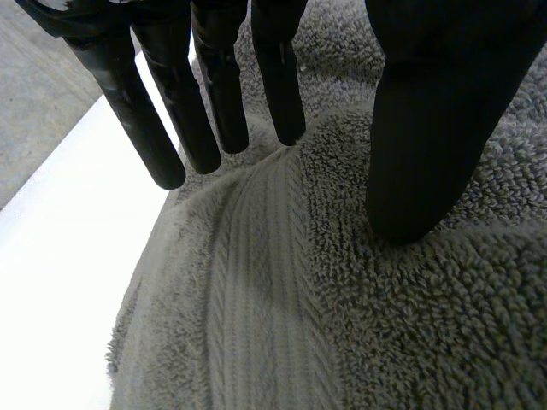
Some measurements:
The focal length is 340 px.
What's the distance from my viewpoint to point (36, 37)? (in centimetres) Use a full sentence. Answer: The camera sees point (36, 37) at a depth of 51.4 cm.
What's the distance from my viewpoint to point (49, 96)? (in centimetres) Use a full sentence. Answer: The camera sees point (49, 96) at a depth of 54.2 cm.
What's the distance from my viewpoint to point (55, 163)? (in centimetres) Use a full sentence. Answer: The camera sees point (55, 163) at a depth of 50.4 cm.
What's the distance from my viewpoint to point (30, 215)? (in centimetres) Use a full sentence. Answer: The camera sees point (30, 215) at a depth of 42.5 cm.
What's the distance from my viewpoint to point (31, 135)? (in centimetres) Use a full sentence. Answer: The camera sees point (31, 135) at a depth of 53.7 cm.
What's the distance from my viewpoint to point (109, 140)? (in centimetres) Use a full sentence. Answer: The camera sees point (109, 140) at a depth of 41.6 cm.
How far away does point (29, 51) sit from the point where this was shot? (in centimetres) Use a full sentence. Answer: Relative to the camera, point (29, 51) sits at a depth of 51.3 cm.
